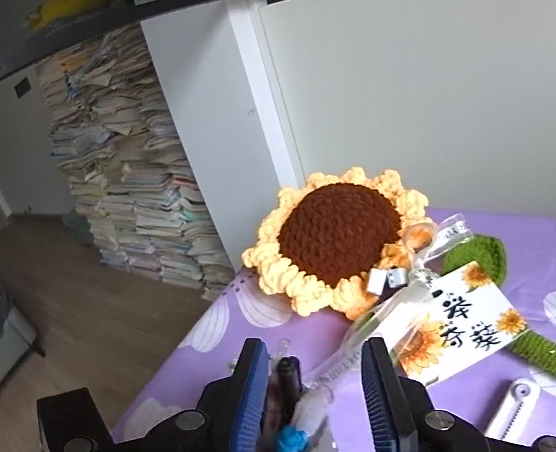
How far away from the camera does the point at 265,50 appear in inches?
25.97

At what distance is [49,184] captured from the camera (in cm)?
227.7

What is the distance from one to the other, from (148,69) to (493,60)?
0.753 metres

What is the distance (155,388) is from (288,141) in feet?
1.794

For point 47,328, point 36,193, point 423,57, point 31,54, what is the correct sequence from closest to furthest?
1. point 31,54
2. point 423,57
3. point 47,328
4. point 36,193

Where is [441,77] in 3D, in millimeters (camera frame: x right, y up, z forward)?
(254, 242, 539)

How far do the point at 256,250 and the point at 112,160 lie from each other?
980 millimetres

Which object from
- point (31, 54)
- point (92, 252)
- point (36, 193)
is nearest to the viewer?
point (31, 54)

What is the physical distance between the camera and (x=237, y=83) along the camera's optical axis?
0.665 m

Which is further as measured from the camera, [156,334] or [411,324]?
[156,334]

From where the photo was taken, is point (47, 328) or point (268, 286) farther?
point (47, 328)

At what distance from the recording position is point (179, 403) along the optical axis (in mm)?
322

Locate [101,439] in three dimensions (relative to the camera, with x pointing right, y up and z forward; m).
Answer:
(-0.072, -0.082, 0.122)

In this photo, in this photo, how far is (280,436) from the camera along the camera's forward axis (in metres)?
0.144

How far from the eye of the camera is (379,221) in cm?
36.8

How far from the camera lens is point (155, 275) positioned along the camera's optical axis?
1.452 metres

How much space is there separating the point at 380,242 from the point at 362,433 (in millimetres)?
180

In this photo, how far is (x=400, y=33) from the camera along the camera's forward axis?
529 millimetres

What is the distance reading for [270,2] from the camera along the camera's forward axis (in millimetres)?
617

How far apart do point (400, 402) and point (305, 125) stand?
0.686 meters

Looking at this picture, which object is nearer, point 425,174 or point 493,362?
point 493,362

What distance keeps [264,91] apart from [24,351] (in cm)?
126.5

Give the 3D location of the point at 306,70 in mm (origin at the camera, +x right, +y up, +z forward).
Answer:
(47, 282, 653)
